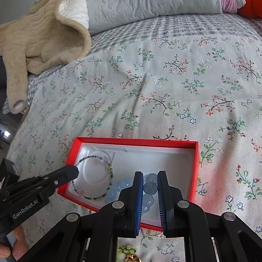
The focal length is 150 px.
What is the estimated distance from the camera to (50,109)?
1.457 ft

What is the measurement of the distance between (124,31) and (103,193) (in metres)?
0.549

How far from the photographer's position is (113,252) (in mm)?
46

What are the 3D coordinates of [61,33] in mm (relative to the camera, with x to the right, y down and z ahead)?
(-390, -519, 614)

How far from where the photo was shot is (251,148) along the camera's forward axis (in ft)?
0.515

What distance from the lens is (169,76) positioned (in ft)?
1.019

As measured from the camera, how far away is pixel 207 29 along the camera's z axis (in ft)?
0.998

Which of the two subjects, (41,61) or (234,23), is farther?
(41,61)

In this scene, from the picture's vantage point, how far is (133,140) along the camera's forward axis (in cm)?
17.9

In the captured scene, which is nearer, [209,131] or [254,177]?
[254,177]

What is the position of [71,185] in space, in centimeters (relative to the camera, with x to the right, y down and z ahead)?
(-9.1, 8.0, 20.2)

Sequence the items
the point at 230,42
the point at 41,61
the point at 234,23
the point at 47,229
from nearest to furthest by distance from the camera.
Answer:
the point at 47,229
the point at 230,42
the point at 234,23
the point at 41,61

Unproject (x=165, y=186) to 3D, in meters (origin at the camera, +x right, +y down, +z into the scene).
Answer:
(0.021, 0.035, 0.090)

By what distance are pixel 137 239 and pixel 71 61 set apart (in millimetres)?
509

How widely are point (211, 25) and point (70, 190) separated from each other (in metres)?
0.538

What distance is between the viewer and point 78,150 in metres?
0.226

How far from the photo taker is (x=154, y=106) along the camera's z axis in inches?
10.23

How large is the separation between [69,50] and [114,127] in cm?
43.6

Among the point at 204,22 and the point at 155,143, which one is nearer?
the point at 155,143

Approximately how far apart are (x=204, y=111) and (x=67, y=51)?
0.530 meters

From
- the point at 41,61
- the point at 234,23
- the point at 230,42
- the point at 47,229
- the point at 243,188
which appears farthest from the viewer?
the point at 41,61

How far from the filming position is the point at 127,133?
252mm

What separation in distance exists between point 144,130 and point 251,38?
368mm
